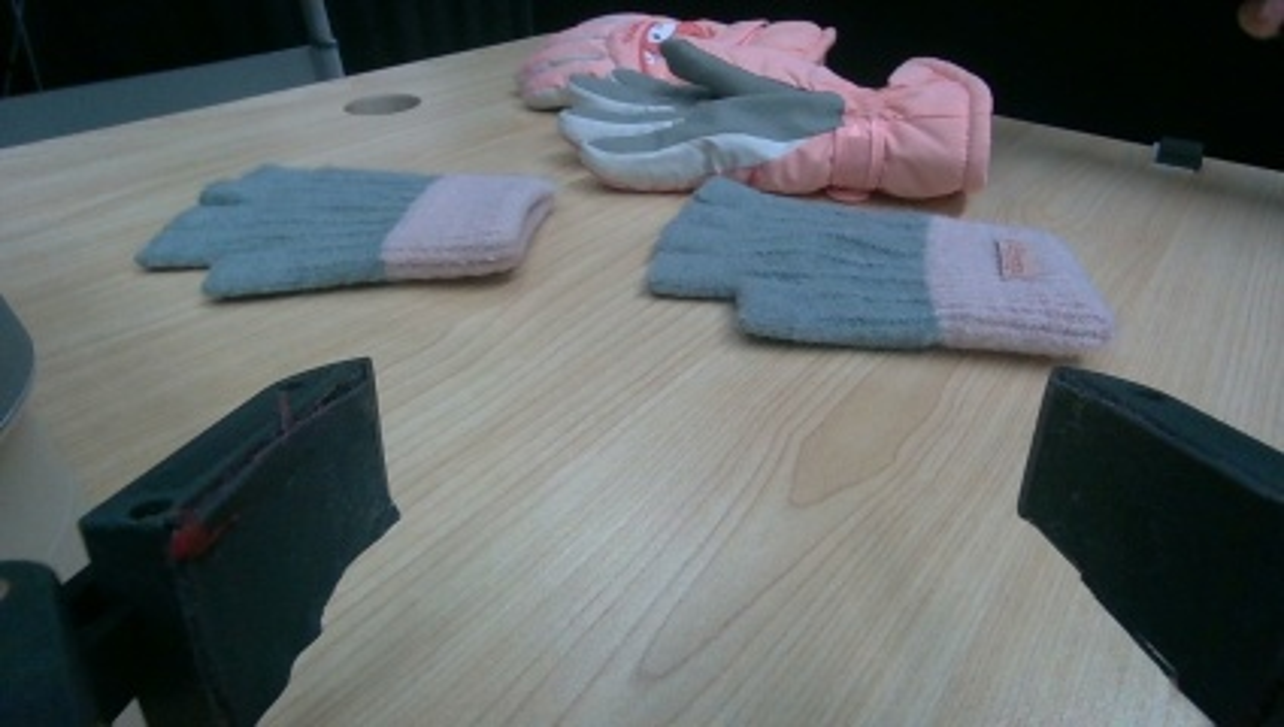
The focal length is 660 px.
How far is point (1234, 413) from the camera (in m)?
0.195
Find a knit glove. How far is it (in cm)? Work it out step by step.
Location: (840, 277)
Edges: (659, 244), (1110, 317)
Span in the image = √((1110 - 659)² + (317 - 244)²) = 457 px
Physical span ≈ 15.4 cm
Depth = focal length · physical span / span in the image = 660 · 15.4 / 457 = 22.2 cm
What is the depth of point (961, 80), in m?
0.297
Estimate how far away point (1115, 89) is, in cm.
41.6
